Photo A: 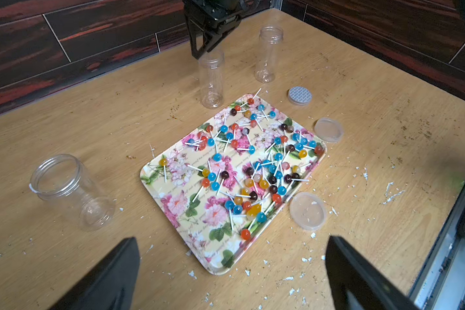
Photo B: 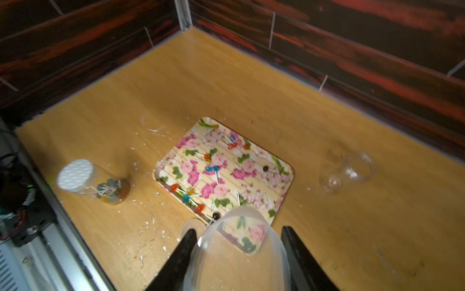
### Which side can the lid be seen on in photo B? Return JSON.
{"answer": "left"}

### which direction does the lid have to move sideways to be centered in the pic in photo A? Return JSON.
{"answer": "left"}

